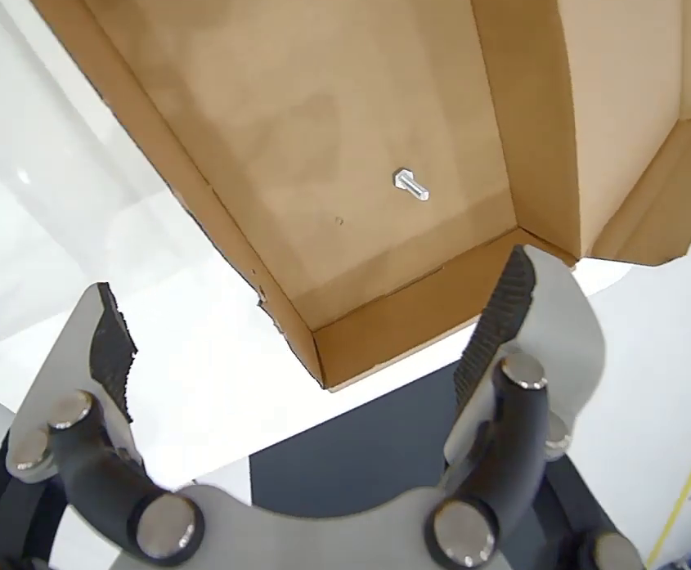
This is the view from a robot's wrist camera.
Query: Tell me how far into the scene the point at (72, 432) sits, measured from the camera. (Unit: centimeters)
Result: 7.1 cm
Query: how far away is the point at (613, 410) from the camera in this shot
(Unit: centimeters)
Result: 215.8 cm
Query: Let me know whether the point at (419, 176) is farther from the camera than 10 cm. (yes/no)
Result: Yes
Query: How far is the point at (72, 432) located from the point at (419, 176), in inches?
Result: 10.4 in
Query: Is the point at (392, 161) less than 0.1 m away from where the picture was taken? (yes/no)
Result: No
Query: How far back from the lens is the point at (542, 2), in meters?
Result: 0.192 m
